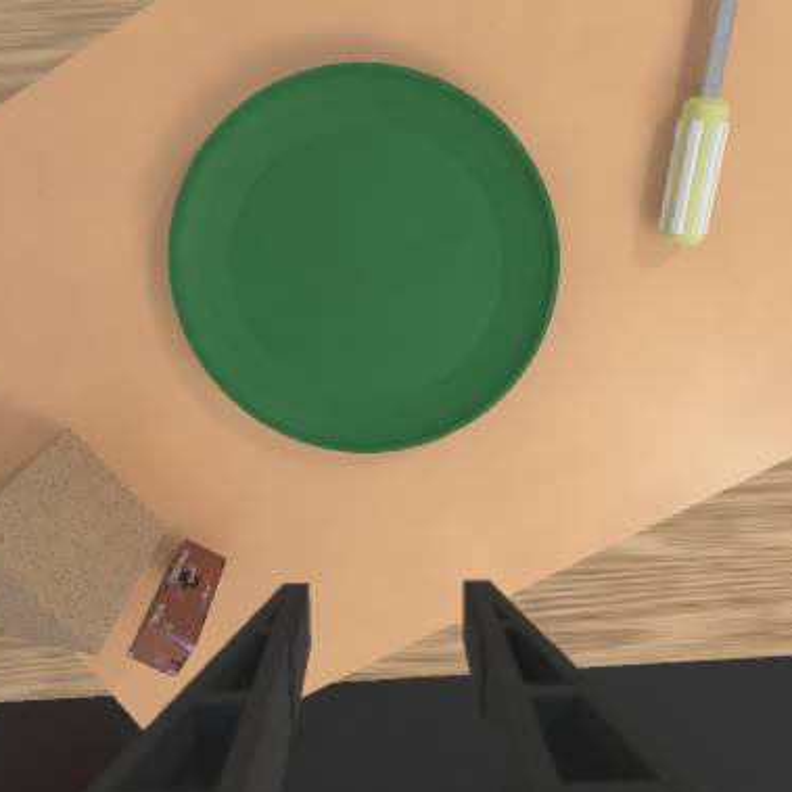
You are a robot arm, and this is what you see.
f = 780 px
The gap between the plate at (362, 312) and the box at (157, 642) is 9 cm.
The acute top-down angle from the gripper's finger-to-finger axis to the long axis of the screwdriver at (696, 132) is 85 degrees.
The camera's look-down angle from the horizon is 70 degrees.
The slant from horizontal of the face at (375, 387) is 0 degrees.
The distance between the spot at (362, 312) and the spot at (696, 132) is 18 cm.
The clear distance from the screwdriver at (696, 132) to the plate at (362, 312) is 5 cm.
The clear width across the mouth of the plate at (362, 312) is 18 cm.
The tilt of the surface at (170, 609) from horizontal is 90 degrees.
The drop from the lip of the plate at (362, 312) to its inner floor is 1 cm.
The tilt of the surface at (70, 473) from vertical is 0 degrees.
